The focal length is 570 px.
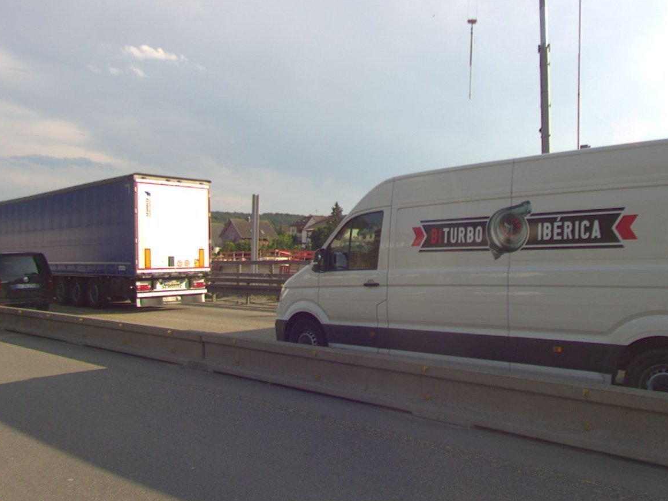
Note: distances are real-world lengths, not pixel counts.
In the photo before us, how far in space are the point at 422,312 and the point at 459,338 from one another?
1.75 ft

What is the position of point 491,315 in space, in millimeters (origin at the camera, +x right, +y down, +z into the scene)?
(1630, 657, 5884)

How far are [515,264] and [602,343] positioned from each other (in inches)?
44.0

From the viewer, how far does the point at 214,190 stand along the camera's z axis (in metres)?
18.4

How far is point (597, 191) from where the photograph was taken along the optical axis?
17.4ft

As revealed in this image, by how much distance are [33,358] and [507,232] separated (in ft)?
25.5

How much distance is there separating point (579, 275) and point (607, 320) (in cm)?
47

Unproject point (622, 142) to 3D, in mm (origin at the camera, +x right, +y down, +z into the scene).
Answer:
(2630, -953, 5159)

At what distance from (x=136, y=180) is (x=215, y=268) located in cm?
355

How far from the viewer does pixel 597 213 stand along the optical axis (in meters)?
5.24

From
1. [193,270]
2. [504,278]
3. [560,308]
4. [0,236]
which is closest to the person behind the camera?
[560,308]

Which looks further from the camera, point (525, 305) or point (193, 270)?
point (193, 270)

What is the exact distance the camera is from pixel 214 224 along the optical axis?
18305 millimetres

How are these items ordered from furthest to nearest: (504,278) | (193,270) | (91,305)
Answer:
(91,305)
(193,270)
(504,278)

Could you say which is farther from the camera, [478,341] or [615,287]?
[478,341]

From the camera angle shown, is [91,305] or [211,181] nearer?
[211,181]

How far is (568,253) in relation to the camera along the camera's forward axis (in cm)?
540

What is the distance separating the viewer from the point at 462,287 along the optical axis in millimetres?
6142

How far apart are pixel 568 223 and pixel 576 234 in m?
0.13

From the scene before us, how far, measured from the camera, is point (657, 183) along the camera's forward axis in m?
4.93

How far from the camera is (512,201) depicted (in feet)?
19.2

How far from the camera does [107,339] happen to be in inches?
393

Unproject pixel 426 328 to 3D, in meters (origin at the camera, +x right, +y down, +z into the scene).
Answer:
(1.05, 0.86, 6.48)
